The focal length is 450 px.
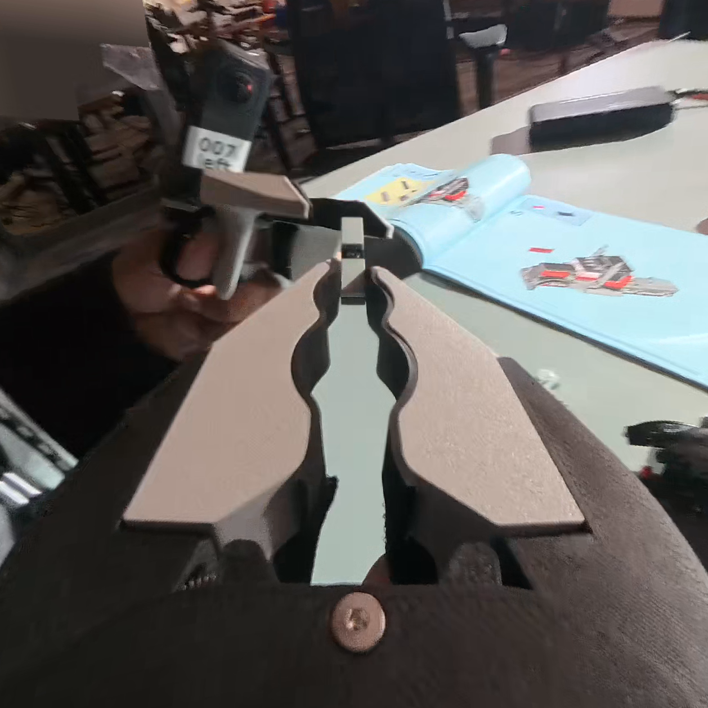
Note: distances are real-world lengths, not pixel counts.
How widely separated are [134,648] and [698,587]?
6.8cm

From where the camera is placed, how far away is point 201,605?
55 mm

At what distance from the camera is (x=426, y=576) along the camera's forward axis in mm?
195

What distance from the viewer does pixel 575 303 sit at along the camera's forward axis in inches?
10.97

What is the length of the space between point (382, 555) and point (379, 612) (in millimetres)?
161

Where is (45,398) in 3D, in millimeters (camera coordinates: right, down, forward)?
(-209, 28, 316)

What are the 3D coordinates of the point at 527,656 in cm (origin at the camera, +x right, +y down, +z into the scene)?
(1.8, 3.2, 5.1)

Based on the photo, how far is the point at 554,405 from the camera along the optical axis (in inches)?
3.39

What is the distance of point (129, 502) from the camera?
0.069 metres

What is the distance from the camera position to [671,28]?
1.131m

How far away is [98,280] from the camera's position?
1.044ft

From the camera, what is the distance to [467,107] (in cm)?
285.2

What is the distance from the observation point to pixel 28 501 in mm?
220

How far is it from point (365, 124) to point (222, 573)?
57.71 inches

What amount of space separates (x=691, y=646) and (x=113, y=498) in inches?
3.03

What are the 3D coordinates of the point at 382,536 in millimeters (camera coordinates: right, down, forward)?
(13, 79, 211)
